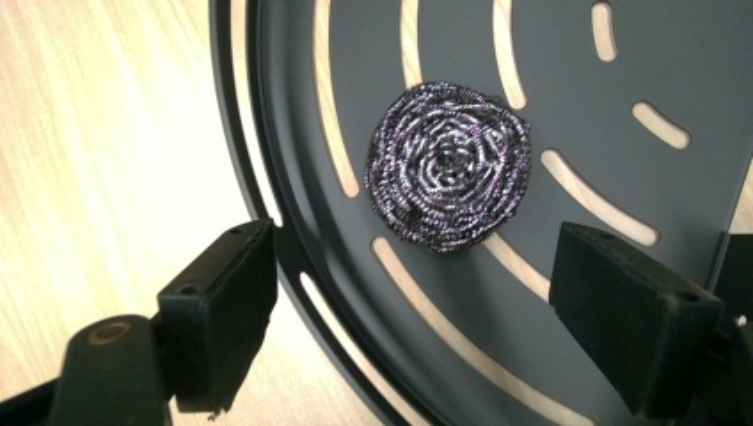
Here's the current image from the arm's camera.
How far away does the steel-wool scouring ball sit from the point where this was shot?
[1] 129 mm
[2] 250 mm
1
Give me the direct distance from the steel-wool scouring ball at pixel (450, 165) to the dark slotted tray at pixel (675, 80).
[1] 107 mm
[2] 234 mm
1
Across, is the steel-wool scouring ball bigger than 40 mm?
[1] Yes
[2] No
1
